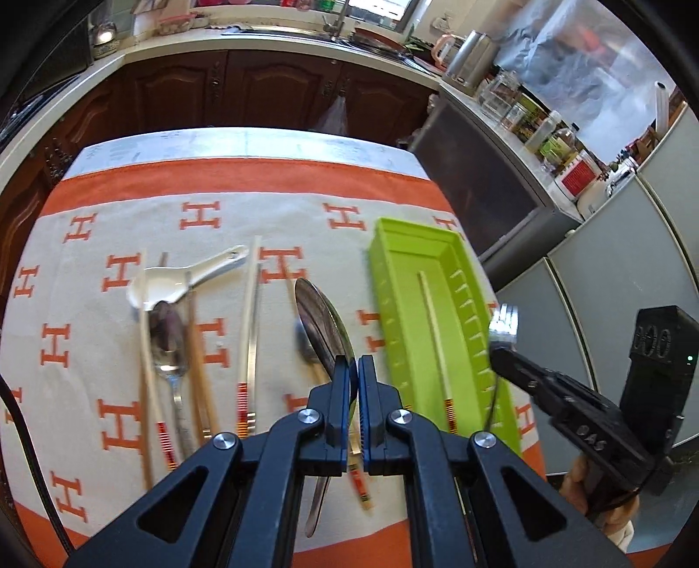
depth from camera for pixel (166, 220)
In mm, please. approx. 243 mm
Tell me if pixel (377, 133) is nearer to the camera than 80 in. yes
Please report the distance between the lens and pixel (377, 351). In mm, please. approx. 255 mm
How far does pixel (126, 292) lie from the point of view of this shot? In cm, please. approx. 19.4 cm
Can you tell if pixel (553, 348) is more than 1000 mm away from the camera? no
